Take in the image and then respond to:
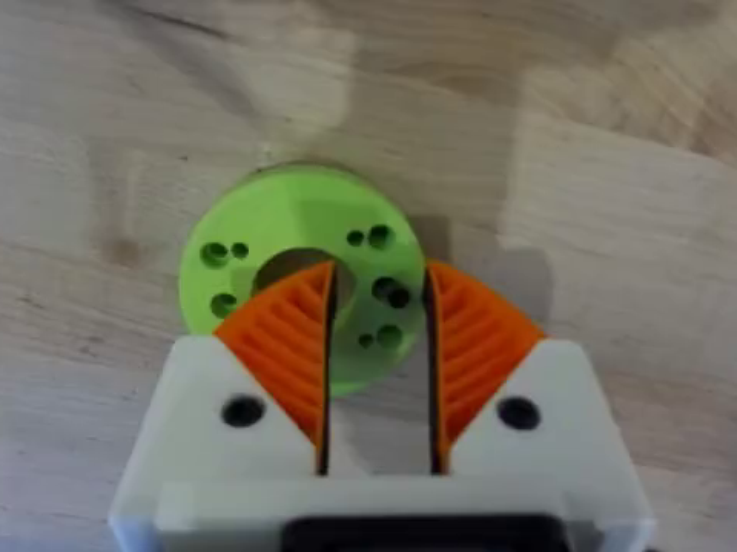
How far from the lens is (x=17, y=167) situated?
0.678 ft

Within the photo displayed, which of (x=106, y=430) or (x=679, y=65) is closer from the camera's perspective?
(x=679, y=65)

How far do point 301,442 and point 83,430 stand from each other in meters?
0.163

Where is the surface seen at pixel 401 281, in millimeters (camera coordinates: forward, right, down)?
(213, 12, 2)

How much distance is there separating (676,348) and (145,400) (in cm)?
23.3

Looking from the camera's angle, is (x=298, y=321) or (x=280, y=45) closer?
(x=298, y=321)

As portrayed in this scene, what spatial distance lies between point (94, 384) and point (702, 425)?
0.273 m

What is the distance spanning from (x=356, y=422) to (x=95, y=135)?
157 millimetres

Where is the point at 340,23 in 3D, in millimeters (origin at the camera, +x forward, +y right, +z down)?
(197, -10, -89)

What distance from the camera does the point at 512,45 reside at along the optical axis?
203mm

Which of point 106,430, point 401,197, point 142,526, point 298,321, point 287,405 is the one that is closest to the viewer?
point 142,526

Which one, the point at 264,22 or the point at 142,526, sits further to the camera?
the point at 264,22

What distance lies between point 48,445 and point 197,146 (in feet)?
0.499

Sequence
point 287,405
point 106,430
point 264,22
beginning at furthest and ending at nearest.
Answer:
point 106,430, point 264,22, point 287,405

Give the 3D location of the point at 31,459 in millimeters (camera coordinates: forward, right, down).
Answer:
(251, -151, 82)

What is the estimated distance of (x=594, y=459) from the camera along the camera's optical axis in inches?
4.78

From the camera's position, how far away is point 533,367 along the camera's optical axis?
0.476 feet

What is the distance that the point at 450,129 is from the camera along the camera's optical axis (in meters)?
0.211

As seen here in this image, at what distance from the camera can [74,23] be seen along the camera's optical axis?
0.192 m

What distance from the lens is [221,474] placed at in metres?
0.122

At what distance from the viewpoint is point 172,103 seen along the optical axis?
202 mm

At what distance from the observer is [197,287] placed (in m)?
0.203

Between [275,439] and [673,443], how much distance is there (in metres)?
0.214
